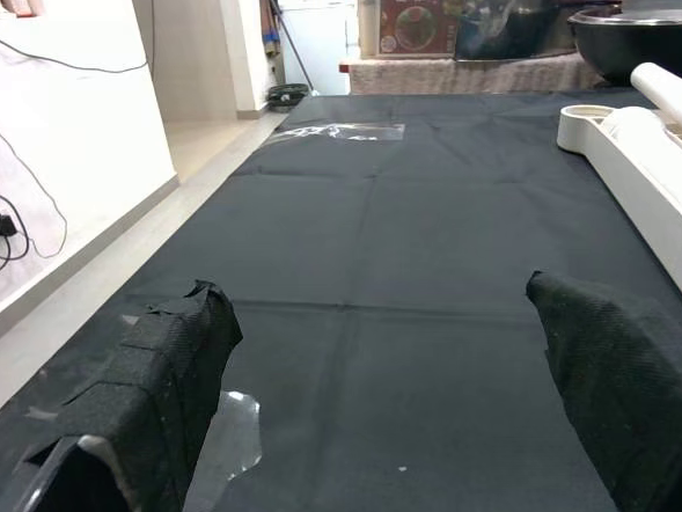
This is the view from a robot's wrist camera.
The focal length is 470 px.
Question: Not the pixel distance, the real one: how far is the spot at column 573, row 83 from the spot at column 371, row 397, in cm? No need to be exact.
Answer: It's about 93 cm.

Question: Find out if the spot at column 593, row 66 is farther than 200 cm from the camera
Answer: Nope.

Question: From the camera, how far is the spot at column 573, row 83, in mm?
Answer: Approximately 924 mm.

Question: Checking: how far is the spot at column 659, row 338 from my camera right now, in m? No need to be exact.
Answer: Approximately 0.07 m.

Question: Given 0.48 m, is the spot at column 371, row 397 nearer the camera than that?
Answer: Yep.

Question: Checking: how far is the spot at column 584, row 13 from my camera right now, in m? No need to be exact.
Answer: Approximately 0.82 m.

